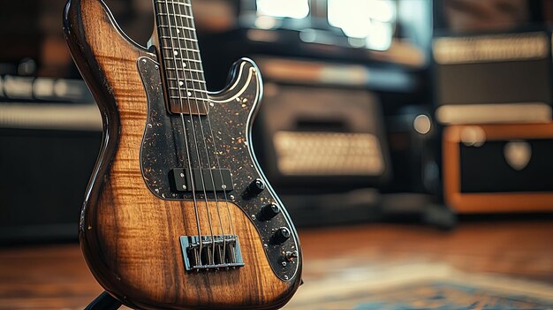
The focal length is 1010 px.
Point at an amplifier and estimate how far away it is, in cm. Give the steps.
Position in the image: (321, 137)
Edges: (258, 119), (387, 156)
Size in the image = sqrt((387 - 258)^2 + (156 - 119)^2) = 134 px
Physical size ≈ 45.3 cm
Depth = focal length * physical size / size in the image = 1010 * 45.3 / 134 = 341.4 cm
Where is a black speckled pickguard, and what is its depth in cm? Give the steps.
Position in the image: (203, 153)
Edges: (143, 59), (297, 269)
Size in the image = sqrt((297 - 143)^2 + (269 - 59)^2) = 260 px
Physical size ≈ 37.5 cm
Depth = focal length * physical size / size in the image = 1010 * 37.5 / 260 = 145.7 cm
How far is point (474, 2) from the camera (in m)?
4.025
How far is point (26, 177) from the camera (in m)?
2.780
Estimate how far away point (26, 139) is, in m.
2.789
